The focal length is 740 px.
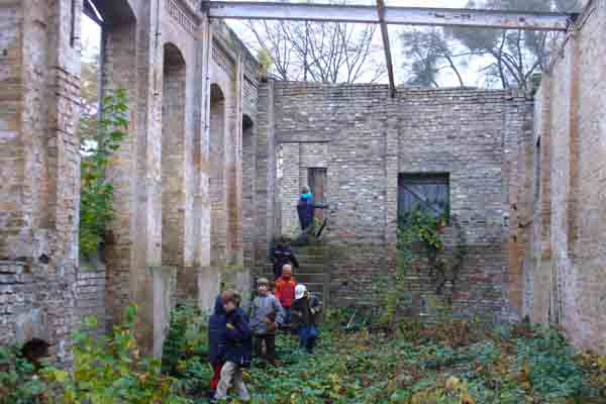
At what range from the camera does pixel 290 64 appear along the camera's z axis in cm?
2959

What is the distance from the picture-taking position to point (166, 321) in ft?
35.6

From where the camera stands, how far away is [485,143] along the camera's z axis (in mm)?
17312

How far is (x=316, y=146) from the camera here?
2589cm

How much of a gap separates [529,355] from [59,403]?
7373mm

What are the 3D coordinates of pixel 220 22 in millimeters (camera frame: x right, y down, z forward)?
(-1601, -3487, 14328)

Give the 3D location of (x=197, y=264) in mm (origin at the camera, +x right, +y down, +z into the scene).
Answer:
(-1866, 1098, 13023)

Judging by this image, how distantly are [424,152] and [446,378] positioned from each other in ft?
28.2

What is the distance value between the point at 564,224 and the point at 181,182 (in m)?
6.36

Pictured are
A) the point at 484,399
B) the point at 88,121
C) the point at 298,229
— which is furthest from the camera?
the point at 298,229

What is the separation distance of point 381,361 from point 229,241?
4960 millimetres

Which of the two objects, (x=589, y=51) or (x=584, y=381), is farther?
(x=589, y=51)

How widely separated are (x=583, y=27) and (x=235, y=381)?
7681mm

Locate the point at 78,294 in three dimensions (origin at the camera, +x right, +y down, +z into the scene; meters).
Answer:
(-2.85, 1.17, 9.35)

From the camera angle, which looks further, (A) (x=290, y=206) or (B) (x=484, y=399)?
(A) (x=290, y=206)

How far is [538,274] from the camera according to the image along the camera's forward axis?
47.8ft

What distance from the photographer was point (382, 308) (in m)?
17.0

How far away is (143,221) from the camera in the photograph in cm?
1031

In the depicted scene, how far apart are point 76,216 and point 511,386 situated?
5730mm

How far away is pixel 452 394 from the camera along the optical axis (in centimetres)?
838

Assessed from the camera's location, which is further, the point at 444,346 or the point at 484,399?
the point at 444,346

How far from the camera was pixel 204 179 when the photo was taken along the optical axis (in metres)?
13.2

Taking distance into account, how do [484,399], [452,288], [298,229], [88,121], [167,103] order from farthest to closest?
[298,229]
[452,288]
[167,103]
[88,121]
[484,399]
